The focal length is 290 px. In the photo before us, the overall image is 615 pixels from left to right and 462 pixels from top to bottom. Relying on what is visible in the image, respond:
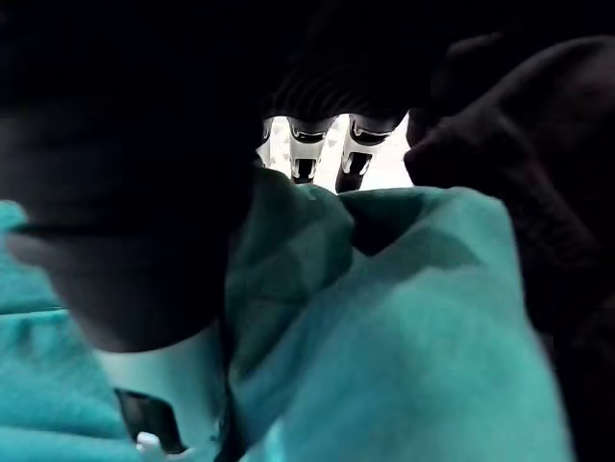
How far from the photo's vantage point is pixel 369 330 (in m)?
0.062

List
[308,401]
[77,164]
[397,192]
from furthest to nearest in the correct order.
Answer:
[397,192], [308,401], [77,164]

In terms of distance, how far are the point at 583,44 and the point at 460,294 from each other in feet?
0.355

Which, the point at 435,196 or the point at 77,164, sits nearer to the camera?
the point at 77,164

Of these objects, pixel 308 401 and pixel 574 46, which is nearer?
pixel 308 401

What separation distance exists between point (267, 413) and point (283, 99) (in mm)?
81

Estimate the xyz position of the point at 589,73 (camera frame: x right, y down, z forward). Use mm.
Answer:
(102, -59, 100)

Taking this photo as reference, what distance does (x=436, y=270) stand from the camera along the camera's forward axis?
0.208 ft

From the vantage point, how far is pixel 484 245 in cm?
6.6

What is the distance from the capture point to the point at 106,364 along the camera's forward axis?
7.0 cm

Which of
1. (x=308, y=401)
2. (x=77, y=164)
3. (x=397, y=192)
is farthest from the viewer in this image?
(x=397, y=192)

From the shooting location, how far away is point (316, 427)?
0.207 ft

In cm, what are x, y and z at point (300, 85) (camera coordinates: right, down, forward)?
(0.0, -4.0, 7.5)

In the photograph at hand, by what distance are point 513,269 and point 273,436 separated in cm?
6.8

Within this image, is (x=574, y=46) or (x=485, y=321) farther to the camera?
(x=574, y=46)

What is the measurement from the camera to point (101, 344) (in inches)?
2.66

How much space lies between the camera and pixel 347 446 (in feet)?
0.188

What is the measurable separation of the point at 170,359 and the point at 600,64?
16.4 centimetres

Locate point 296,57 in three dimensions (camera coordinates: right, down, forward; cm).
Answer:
(-0.1, -4.0, 6.4)

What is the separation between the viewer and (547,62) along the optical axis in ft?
0.337

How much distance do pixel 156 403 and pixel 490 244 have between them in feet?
0.285

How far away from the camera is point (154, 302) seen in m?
0.063

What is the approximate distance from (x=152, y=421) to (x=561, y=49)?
0.561 feet
